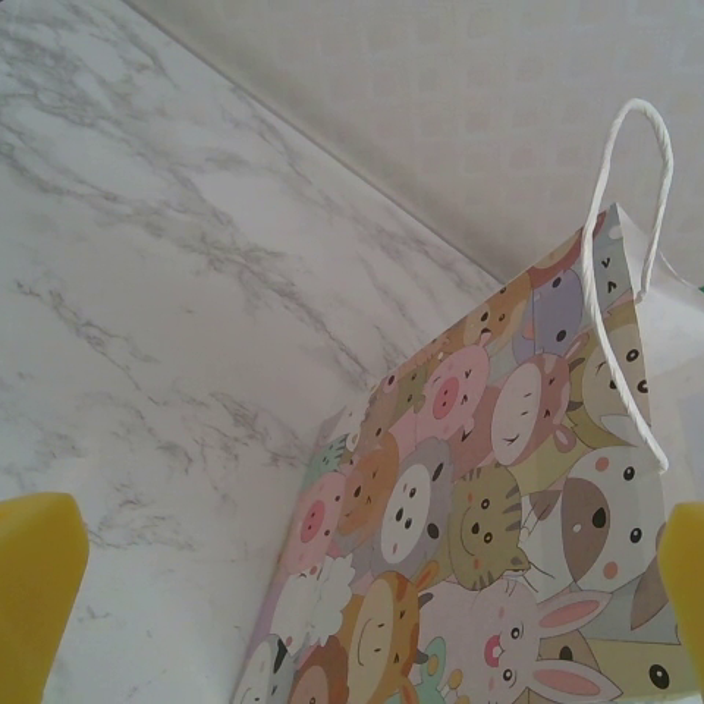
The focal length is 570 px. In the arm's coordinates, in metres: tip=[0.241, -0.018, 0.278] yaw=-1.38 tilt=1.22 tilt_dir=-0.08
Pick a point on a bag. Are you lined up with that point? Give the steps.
Bag: at (468, 561)
Going straight down, the gripper lands at: (45, 668)
Offset right in the picture ≈ 0.109 m
Offset up in the picture ≈ 0.032 m
Picture right, in the arm's axes = (cos(yaw), sin(yaw)) = (cos(-1.38), sin(-1.38)) = (0.190, -0.982)
Picture up, in the arm's axes = (-sin(yaw), cos(yaw)) = (0.982, 0.190)
Move = offset right * picture right + offset up * picture up = 0.109 * (0.190, -0.982) + 0.032 * (0.982, 0.190) = (0.052, -0.101) m
Goal = tip + move = (0.241, -0.018) + (0.052, -0.101) = (0.293, -0.119) m
Length of the move = sqrt(0.052^2 + (-0.101)^2) = 0.114 m
Lined up (within 0.02 m)? 0.114 >= 0.02, so no
